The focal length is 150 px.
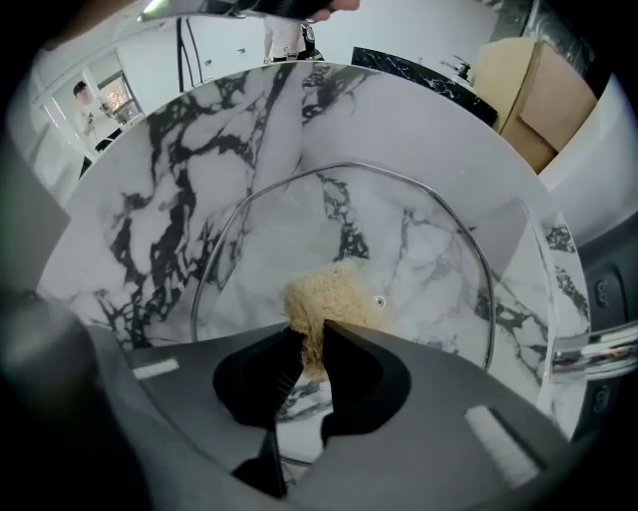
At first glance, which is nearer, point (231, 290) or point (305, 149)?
point (231, 290)

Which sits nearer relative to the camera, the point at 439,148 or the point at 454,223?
the point at 439,148

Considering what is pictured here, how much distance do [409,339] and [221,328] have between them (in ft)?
0.723

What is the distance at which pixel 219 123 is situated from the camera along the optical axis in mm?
73

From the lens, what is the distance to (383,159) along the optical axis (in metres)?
0.175

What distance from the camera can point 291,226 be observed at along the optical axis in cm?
19.7

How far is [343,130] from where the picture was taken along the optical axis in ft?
0.530

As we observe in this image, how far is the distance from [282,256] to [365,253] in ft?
0.346

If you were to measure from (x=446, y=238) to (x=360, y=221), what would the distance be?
164 millimetres

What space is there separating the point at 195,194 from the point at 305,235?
0.131 metres

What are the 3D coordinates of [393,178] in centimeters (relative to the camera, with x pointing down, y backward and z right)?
(-10.4, -19.3, 10.8)

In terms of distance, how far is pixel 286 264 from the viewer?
176 millimetres

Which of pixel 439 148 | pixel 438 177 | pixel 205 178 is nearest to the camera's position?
pixel 205 178

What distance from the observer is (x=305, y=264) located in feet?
0.586

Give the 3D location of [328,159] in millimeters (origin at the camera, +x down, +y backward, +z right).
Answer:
(-138, -209, 15)

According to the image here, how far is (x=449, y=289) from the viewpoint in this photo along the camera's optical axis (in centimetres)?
18.0

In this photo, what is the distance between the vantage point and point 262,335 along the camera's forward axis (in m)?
0.075
